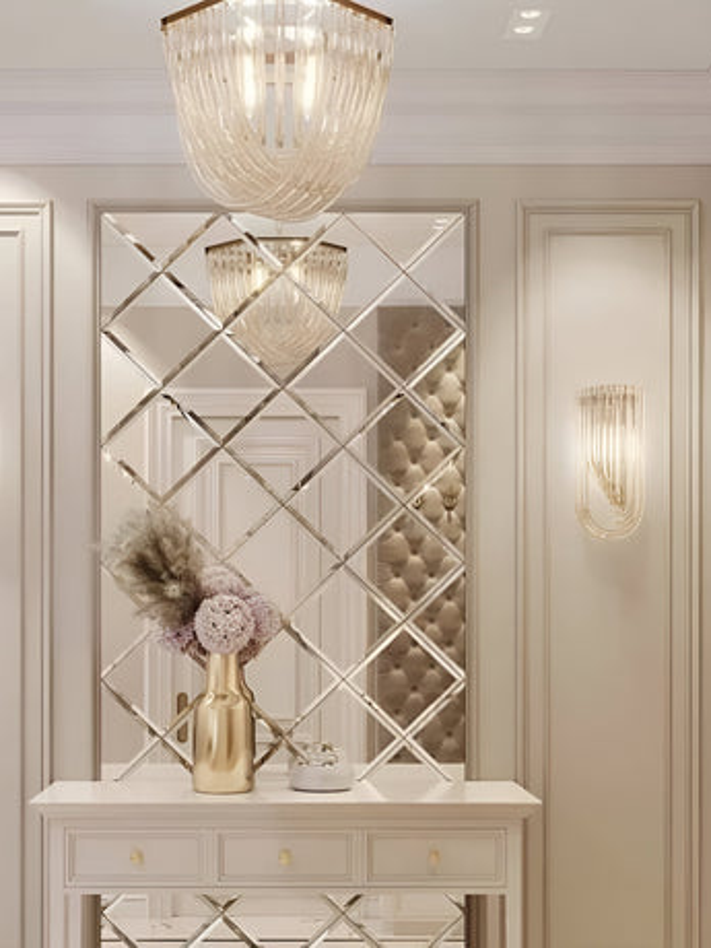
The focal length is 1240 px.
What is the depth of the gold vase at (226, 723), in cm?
317.0
